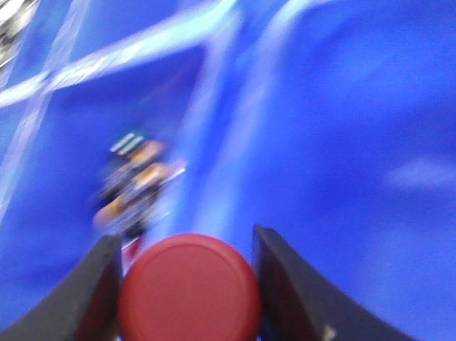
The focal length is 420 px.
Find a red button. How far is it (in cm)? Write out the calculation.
Position in the image: (188, 308)
Edges: (119, 298), (259, 298)
Span in the image = 259 − 119 = 140 px
Actual span ≈ 3.2 cm
Distance = focal length × actual span / span in the image = 420 × 3.2 / 140 = 9.6 cm
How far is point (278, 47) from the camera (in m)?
0.241
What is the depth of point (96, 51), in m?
0.605
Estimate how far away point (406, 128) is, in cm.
31.5
